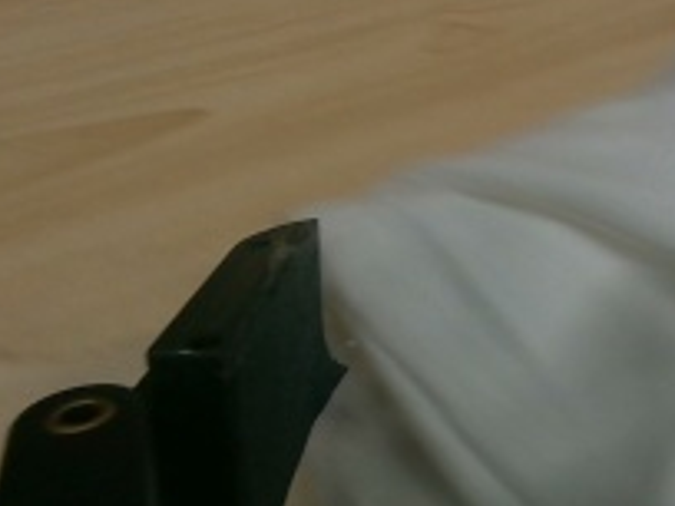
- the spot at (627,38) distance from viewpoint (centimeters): 20.3
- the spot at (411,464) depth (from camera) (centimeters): 14.5
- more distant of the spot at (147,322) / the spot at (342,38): spot at (342,38)
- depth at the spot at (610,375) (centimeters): 15.1
